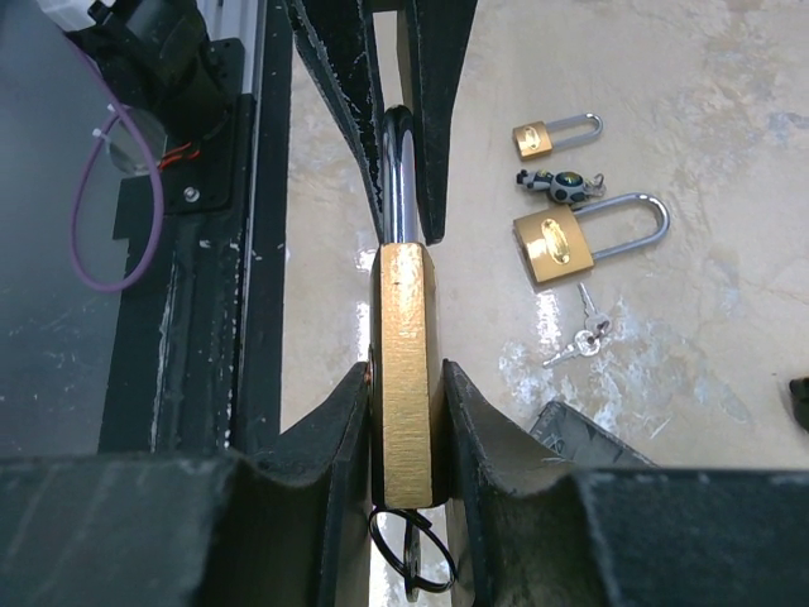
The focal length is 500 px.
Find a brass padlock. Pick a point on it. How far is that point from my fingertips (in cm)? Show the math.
Where the fingertips would meet: pixel (409, 371), depth ≈ 14.9 cm
Brass padlock: pixel (551, 239), depth ≈ 38.2 cm
Forward = object depth - fingertip depth = 38.2 - 14.9 = 23.3 cm
Right of the fingertips ≈ 10.7 cm
Down from the fingertips ≈ -7.3 cm
Straight-line distance = sqrt(forward^2 + right^2 + down^2) = sqrt(23.3^2 + 10.7^2 + (-7.3)^2) = 26.7 cm
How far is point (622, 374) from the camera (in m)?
0.357
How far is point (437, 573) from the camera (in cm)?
33.6
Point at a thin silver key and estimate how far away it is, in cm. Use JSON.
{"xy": [585, 344], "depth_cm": 36.6}
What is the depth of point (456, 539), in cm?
10.0
